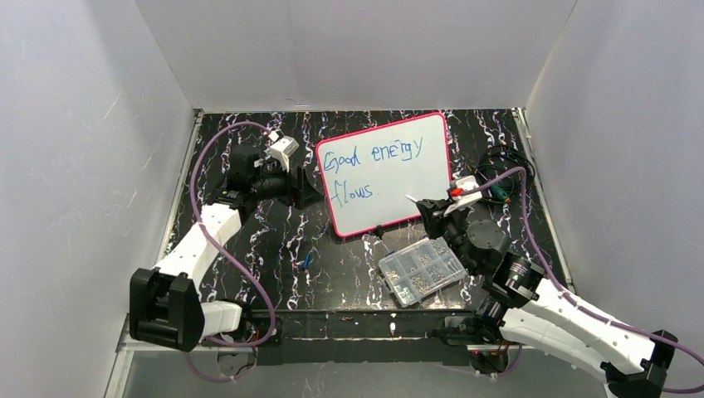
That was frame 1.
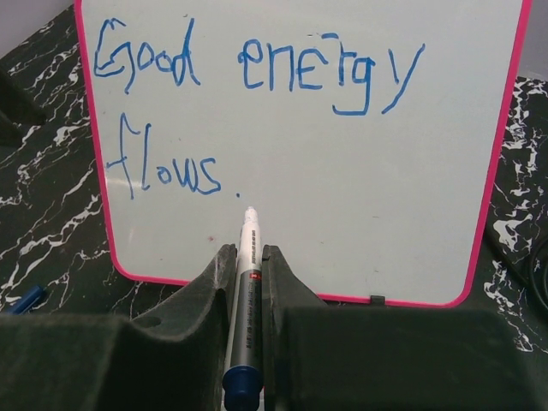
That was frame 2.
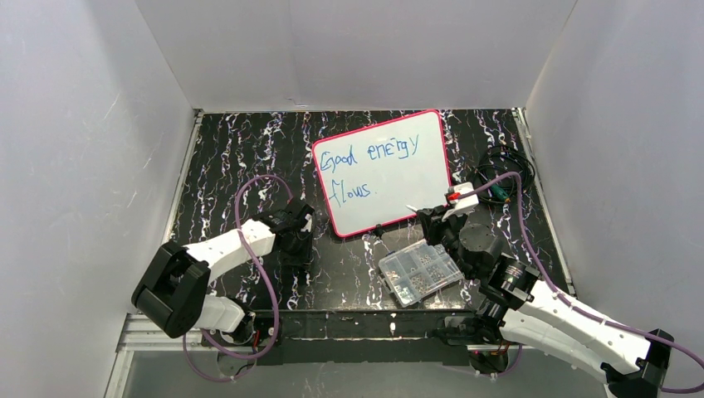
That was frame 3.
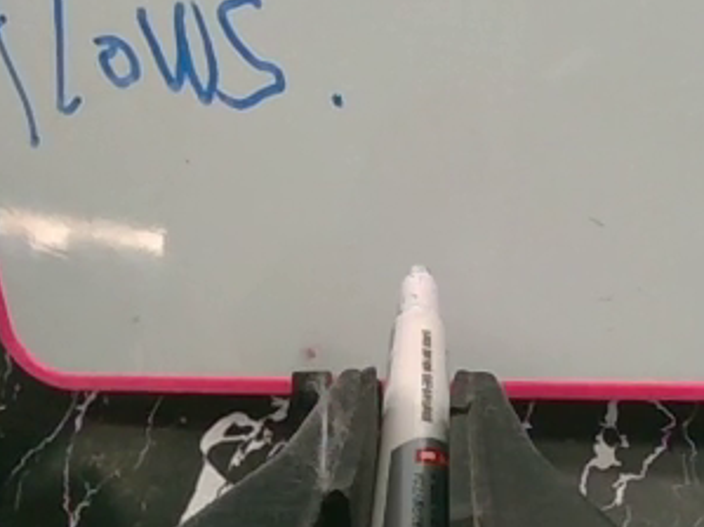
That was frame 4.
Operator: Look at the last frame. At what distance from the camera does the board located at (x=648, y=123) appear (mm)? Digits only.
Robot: 286
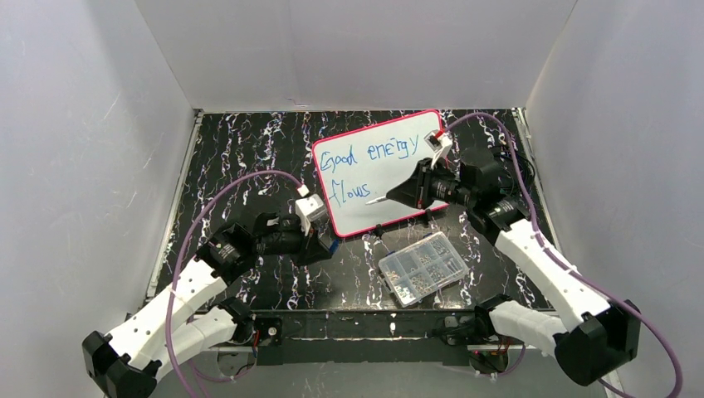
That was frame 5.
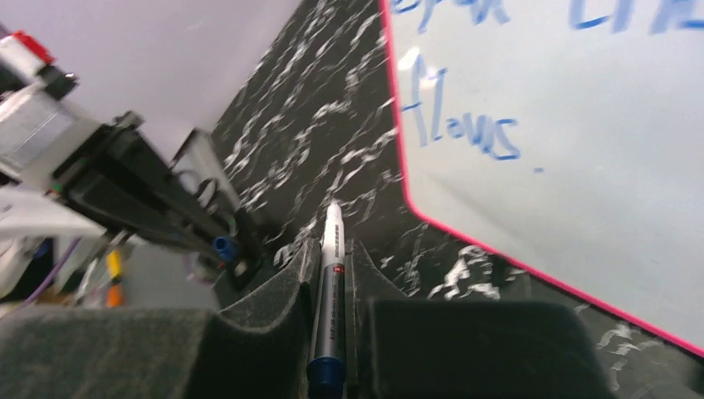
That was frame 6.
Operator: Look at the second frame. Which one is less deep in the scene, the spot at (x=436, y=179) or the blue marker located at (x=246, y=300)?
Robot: blue marker located at (x=246, y=300)
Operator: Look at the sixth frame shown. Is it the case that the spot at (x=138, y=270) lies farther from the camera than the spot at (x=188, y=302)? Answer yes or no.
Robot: Yes.
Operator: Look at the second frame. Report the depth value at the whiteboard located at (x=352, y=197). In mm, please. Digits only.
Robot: 322
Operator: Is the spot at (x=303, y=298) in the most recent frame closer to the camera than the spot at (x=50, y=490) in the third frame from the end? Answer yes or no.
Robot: Yes.
